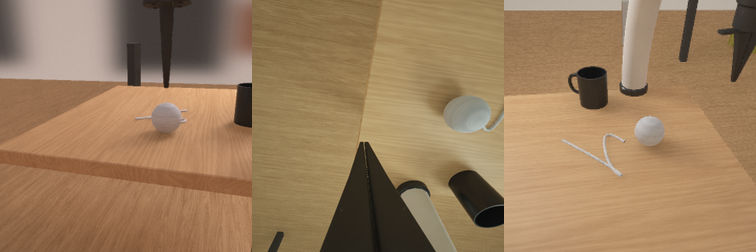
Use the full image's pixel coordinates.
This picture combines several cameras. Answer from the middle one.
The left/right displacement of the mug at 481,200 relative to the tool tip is 0.25 meters right.
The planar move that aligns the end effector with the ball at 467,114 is 0.17 meters right and 0.01 meters up.
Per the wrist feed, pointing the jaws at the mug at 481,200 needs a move down.
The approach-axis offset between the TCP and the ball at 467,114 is 0.07 meters.
